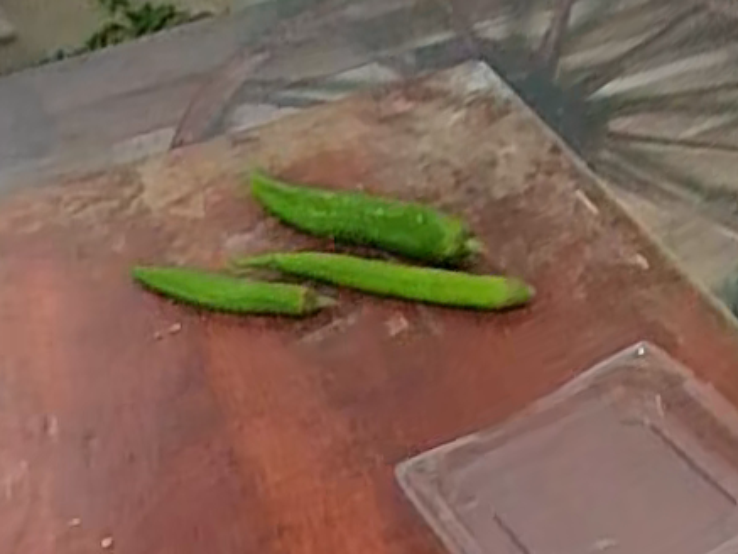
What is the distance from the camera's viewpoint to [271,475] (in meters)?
0.458

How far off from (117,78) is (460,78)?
249mm

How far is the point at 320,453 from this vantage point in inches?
18.24

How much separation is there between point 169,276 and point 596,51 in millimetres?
371

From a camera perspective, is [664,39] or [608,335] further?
[664,39]

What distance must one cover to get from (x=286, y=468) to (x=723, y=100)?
413mm

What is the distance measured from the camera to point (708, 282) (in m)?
0.536

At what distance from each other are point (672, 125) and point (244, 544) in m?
0.399

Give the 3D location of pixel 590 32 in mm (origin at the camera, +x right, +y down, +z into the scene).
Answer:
(168, -186, 776)

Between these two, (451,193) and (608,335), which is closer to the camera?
(608,335)

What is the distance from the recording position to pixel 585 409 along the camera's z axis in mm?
457

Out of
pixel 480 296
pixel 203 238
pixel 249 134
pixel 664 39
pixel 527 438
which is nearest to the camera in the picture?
pixel 527 438

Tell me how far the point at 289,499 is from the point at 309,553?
1.27 inches

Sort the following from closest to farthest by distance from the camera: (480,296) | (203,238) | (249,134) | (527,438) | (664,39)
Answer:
1. (527,438)
2. (480,296)
3. (203,238)
4. (249,134)
5. (664,39)

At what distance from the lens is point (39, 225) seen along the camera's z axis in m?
0.624

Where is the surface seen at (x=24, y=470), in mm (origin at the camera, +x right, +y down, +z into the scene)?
(-160, 90, 477)

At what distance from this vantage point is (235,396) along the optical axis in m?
0.497

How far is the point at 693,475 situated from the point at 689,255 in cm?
16.6

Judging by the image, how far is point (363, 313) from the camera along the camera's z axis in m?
0.536

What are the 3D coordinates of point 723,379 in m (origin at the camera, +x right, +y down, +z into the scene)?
(0.163, 0.047, 0.468)

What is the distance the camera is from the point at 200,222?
2.028ft

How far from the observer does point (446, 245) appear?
1.776ft

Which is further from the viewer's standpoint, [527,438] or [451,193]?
[451,193]
